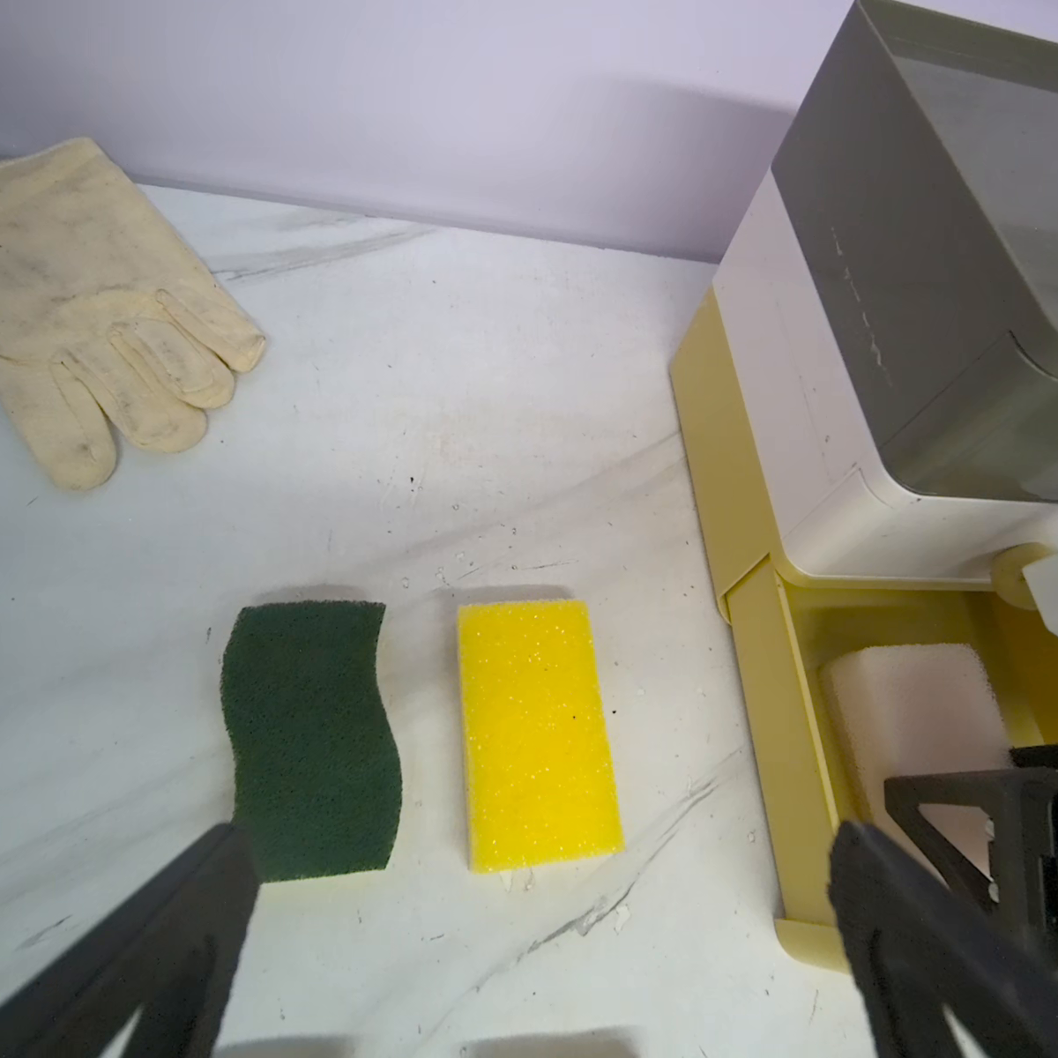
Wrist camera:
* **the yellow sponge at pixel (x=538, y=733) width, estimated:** 7.0 cm
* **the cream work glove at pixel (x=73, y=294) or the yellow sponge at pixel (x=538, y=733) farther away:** The cream work glove
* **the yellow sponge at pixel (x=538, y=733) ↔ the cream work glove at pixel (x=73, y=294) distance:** 36.1 cm
